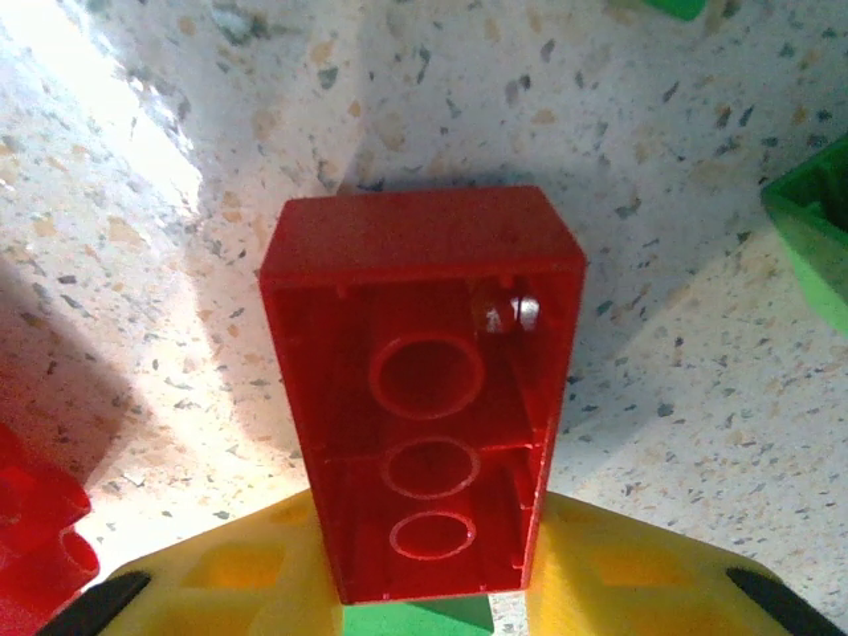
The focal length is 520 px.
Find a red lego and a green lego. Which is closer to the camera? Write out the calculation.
Red lego: at (422, 308), depth ≈ 5.7 cm
Green lego: at (445, 616), depth ≈ 10.9 cm
Compare the depths: 5.7 < 10.9
Closer to the camera: red lego
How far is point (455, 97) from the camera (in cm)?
6.3
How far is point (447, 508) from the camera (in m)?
0.074
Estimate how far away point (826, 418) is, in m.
0.107
